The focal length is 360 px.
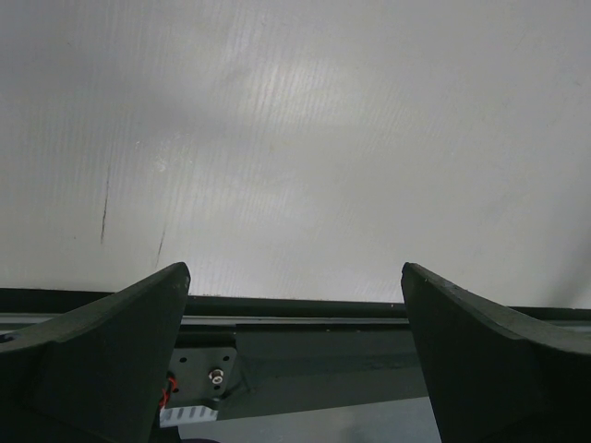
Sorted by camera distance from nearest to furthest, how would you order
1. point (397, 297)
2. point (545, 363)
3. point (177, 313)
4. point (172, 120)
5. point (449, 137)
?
point (545, 363) → point (177, 313) → point (172, 120) → point (449, 137) → point (397, 297)

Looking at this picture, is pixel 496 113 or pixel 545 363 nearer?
pixel 545 363

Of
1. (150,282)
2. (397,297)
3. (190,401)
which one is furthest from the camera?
(397,297)

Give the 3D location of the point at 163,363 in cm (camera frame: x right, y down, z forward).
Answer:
(-4.6, 4.6, 12.2)

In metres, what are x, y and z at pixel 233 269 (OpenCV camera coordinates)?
(-0.055, 0.036, 0.307)

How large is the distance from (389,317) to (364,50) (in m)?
0.286

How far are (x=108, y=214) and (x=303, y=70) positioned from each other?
0.546ft

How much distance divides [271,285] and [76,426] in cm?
25.6

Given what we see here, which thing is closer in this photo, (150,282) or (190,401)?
(150,282)

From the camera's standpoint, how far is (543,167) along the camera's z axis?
37.9 cm

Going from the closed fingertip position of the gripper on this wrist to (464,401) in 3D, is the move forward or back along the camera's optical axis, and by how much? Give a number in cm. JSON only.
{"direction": "back", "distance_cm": 5.6}

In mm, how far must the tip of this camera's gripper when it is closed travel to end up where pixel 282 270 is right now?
179

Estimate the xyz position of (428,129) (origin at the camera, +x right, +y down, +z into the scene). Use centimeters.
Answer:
(11.1, -8.3, 30.6)

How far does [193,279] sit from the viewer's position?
11.73 inches

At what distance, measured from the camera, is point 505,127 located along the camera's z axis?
0.334 meters

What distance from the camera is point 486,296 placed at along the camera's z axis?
0.463 meters

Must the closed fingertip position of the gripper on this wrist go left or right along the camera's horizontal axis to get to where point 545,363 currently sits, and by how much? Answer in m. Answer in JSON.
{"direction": "right", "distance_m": 0.045}

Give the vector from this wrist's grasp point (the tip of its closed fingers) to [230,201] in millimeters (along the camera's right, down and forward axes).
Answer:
(-50, -37, 126)

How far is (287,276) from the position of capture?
1.088ft

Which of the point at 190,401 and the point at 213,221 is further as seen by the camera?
the point at 190,401

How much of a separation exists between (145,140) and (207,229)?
79mm

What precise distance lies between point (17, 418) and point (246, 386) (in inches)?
13.49

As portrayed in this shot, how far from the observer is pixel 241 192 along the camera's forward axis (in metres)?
0.275

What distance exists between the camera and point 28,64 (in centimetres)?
19.5

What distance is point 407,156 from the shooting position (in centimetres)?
31.1

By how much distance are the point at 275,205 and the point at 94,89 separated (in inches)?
5.68

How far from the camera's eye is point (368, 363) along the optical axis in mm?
439
